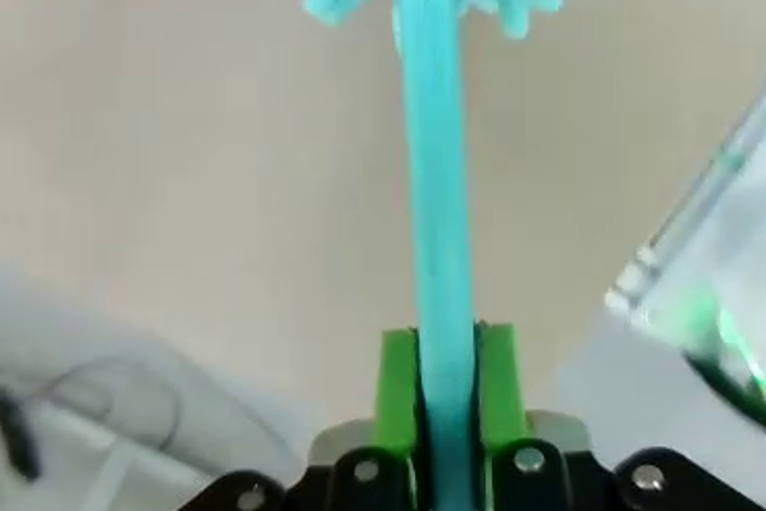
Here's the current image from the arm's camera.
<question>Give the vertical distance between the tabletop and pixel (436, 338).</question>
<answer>24.2 centimeters</answer>
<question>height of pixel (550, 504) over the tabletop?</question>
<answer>27.9 centimeters</answer>
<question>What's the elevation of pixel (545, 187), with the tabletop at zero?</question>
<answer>0.0 centimeters</answer>
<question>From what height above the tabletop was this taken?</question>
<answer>34.2 centimeters</answer>
